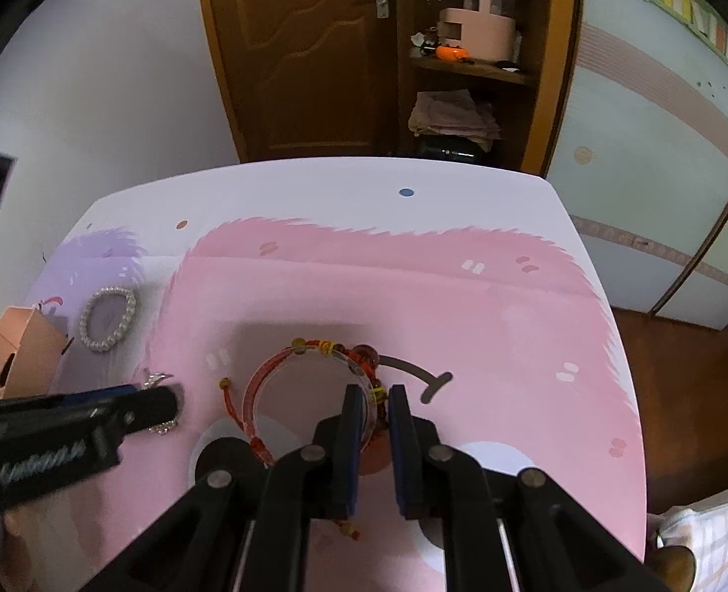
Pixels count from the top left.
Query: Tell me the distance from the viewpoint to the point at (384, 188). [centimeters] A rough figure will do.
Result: 26 cm
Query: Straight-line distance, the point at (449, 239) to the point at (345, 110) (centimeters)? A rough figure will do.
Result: 128 cm
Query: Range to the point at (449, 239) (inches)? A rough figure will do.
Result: 8 in
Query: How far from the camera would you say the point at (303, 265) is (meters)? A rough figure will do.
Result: 0.20 m
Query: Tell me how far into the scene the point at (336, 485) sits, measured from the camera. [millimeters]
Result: 69 mm
